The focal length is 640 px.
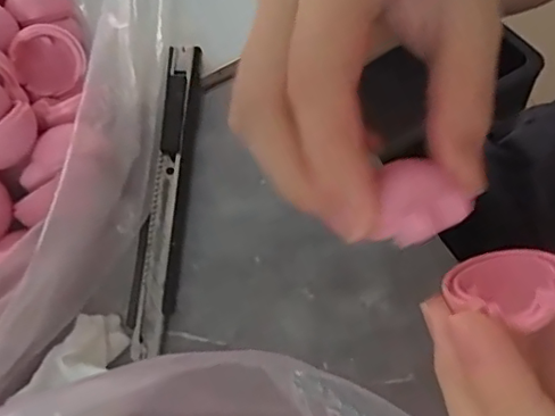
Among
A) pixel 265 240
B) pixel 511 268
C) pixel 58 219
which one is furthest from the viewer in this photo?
pixel 265 240

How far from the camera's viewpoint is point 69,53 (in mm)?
260

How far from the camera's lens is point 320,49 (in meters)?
0.17

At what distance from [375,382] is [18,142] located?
5.85 inches

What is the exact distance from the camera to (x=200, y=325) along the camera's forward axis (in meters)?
0.23

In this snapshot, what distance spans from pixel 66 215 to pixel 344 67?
0.350ft

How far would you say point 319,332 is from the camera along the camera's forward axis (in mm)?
222

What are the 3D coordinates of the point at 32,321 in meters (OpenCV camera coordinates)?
(-0.075, 0.034, 0.194)

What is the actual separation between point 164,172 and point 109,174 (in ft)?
0.07

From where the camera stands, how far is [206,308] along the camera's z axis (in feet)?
0.75

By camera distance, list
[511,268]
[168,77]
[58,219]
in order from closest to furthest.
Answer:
[511,268], [58,219], [168,77]

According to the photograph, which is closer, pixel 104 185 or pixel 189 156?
pixel 104 185

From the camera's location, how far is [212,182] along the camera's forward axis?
0.25 meters

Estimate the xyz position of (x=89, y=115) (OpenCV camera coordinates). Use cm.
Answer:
(-6.8, -3.4, 23.2)

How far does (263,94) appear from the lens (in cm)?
18.1

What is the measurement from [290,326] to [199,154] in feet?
0.27

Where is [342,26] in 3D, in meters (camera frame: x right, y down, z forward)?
(0.017, -0.048, 0.170)

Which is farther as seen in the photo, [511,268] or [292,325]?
[292,325]

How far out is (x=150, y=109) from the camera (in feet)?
0.83

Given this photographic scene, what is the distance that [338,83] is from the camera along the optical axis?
0.544ft

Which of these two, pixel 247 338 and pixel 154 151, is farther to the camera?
pixel 154 151

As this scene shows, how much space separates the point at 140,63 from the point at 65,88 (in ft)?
0.10

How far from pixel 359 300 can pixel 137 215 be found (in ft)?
0.29
